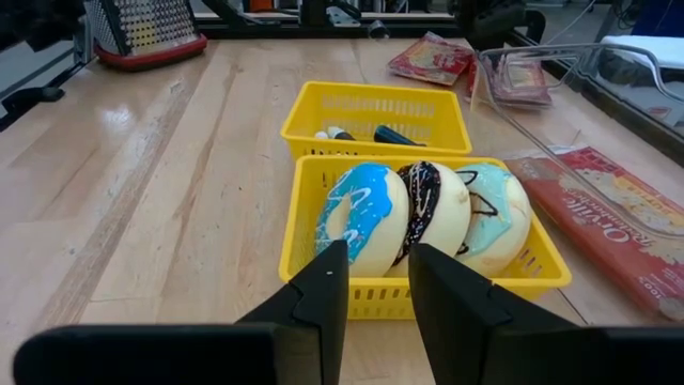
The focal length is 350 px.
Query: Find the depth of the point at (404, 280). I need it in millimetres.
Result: About 175 mm.
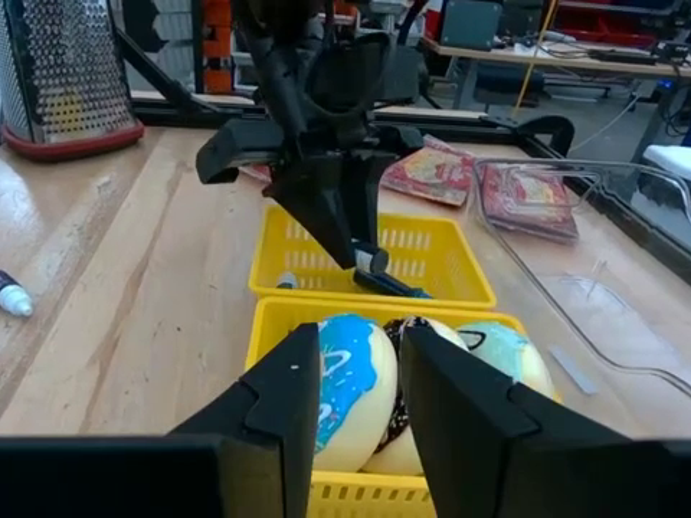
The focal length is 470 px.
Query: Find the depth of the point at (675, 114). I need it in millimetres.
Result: About 2682 mm.
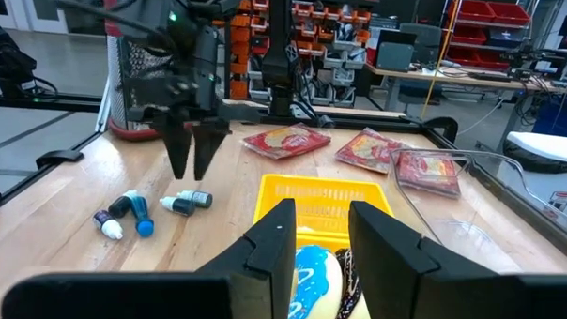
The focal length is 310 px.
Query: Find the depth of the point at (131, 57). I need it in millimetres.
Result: About 539 mm.
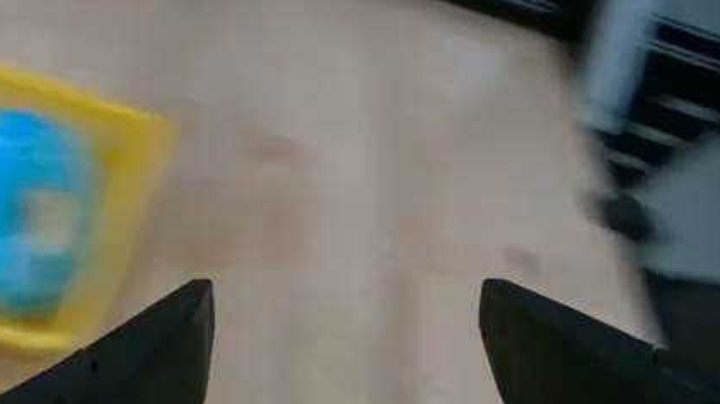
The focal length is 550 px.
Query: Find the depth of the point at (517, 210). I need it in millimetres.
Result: About 385 mm.
